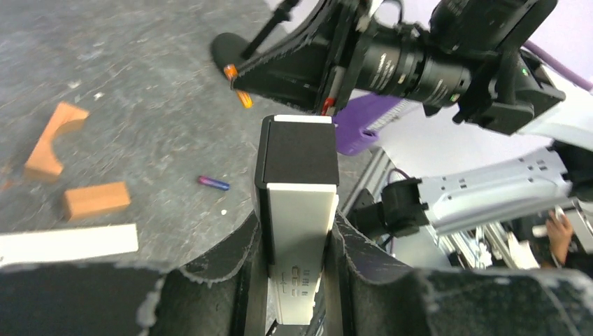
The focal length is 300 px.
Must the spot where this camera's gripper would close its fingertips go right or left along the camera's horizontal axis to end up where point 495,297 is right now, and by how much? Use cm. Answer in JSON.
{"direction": "right", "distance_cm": 2.3}

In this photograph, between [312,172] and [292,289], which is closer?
[312,172]

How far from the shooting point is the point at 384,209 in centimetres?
53.5

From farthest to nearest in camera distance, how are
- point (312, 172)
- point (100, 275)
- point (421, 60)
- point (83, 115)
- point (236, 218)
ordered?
point (236, 218), point (83, 115), point (421, 60), point (312, 172), point (100, 275)

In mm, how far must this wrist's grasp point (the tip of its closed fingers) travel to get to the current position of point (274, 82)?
155

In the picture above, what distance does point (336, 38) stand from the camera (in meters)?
0.233

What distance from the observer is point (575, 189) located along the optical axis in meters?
0.411

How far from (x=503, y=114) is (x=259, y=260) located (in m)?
0.278

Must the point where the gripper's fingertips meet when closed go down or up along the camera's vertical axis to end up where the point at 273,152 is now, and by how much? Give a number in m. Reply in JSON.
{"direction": "up", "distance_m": 0.024}

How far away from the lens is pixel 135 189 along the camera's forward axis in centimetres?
33.7

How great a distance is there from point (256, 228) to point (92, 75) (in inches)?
14.35

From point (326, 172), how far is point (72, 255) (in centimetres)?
29.7

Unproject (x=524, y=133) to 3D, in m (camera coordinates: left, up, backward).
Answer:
(-0.233, 0.036, -0.312)

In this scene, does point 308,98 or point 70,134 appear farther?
point 70,134

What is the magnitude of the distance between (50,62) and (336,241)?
394 mm

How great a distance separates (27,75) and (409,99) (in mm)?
384

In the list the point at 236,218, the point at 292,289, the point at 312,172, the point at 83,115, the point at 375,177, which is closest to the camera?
the point at 312,172

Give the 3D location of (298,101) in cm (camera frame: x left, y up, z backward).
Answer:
(0.3, 6.1, -27.8)

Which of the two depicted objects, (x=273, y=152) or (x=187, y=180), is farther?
(x=187, y=180)

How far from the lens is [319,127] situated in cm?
9.2

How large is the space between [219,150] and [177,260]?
16.9cm

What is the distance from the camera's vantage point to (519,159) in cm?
45.0

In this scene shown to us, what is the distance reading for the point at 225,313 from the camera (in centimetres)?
5.3

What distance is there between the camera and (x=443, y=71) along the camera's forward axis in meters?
0.257

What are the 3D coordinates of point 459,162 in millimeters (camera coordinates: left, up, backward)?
(-405, 14, -768)

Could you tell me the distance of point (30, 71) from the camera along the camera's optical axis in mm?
310

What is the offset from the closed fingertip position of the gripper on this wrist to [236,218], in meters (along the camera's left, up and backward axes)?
(0.087, -0.049, -0.266)
